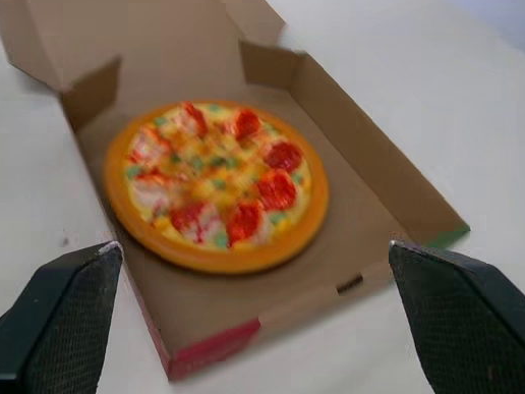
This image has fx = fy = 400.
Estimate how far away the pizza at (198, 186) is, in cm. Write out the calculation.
Physical size ~ 16.0 cm
Edge pixels: (107, 186), (326, 186)
Size in the image = 326 - 107 = 219 px
Distance from the camera = focal length * physical size / size in the image = 400 * 16.0 / 219 = 29.2 cm
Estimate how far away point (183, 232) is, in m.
0.260
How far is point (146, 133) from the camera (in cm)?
30.6
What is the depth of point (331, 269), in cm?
28.7
